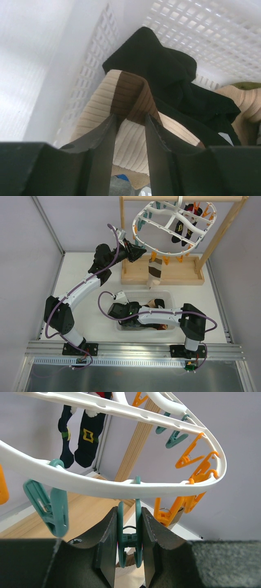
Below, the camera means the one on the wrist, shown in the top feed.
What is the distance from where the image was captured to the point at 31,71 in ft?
0.651

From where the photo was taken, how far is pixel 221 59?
203 millimetres

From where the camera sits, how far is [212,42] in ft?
0.595

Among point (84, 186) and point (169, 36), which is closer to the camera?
point (84, 186)

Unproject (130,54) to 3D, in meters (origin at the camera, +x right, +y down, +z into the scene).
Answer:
(-0.002, -0.048, 0.178)

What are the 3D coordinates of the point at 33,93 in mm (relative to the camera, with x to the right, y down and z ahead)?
(-125, -4, 201)

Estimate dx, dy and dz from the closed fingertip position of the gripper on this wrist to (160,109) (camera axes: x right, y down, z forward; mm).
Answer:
(31, -5, 16)

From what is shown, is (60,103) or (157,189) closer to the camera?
(157,189)

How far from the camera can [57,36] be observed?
0.201 m

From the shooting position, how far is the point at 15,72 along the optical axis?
195 mm

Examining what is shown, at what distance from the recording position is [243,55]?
0.185 m

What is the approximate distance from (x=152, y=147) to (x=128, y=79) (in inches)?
2.44

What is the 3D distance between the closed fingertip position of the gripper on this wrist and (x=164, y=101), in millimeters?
51

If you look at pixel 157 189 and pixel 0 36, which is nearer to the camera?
pixel 157 189

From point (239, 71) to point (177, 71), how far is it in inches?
3.66

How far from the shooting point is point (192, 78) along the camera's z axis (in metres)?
0.218

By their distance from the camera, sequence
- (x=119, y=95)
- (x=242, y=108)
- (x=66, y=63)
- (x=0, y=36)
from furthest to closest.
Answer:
(x=242, y=108) → (x=0, y=36) → (x=119, y=95) → (x=66, y=63)

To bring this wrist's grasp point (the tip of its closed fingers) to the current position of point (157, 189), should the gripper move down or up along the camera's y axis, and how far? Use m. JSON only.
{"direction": "down", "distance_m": 0.031}

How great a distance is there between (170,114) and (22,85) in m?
0.184

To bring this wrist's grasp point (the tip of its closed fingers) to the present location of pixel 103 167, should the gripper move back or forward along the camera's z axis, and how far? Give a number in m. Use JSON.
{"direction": "back", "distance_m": 0.061}

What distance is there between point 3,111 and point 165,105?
7.78 inches

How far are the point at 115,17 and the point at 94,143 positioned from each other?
0.115 meters

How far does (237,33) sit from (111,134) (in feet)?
0.511

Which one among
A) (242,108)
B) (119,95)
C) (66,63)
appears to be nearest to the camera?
(66,63)

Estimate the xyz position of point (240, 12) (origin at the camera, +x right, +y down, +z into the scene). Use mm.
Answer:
(93, -72, 137)

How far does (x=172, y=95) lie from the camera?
0.619 ft

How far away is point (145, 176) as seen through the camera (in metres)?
0.156
